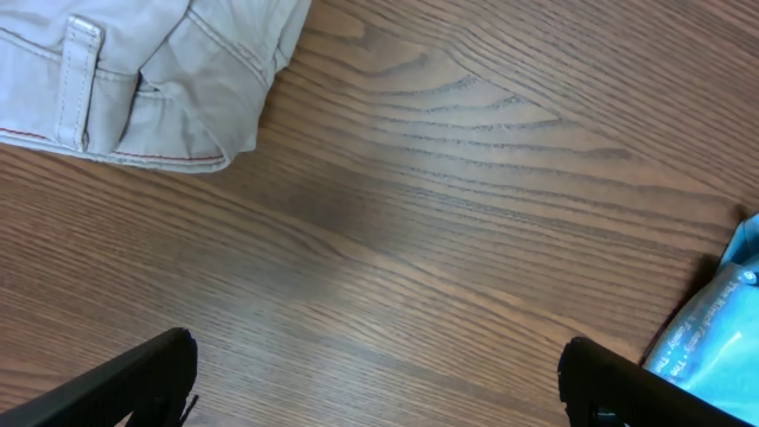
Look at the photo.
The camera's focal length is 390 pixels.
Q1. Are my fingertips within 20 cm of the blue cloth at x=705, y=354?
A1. no

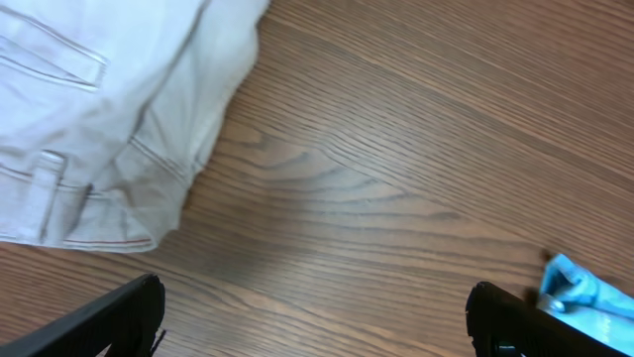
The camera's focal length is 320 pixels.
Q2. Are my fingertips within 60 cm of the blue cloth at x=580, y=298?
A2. yes

